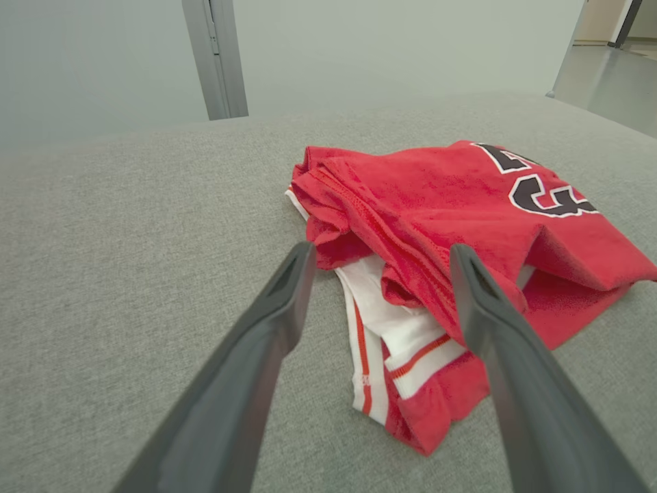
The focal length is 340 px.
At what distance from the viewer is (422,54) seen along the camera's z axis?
2.469 feet

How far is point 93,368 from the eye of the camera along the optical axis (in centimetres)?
16.6

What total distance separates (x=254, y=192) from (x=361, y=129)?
164 mm

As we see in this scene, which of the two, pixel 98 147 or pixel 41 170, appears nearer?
pixel 41 170

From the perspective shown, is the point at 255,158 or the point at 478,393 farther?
the point at 255,158

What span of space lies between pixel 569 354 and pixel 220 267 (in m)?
0.21

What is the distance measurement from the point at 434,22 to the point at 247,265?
2.576 ft

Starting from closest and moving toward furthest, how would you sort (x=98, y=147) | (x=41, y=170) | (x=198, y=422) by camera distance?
1. (x=198, y=422)
2. (x=41, y=170)
3. (x=98, y=147)

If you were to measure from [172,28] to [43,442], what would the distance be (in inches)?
25.01

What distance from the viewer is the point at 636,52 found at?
10.049ft

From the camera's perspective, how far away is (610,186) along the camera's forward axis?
291 mm

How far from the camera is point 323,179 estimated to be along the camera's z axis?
204 mm

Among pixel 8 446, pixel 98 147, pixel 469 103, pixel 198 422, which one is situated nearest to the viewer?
pixel 198 422

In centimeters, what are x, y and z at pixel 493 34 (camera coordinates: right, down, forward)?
(42.3, -54.6, 78.5)

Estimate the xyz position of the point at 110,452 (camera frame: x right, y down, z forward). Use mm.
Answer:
(-88, 83, 143)

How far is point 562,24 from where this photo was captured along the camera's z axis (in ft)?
2.75

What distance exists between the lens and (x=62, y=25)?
0.52m

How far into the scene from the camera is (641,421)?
156 millimetres

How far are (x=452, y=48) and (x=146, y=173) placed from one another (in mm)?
791

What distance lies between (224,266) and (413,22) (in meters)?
0.75

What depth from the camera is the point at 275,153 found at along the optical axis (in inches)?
12.51

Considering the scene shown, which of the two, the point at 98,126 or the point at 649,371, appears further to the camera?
the point at 98,126

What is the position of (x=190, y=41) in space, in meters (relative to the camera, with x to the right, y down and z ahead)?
(-0.240, -0.359, 0.592)
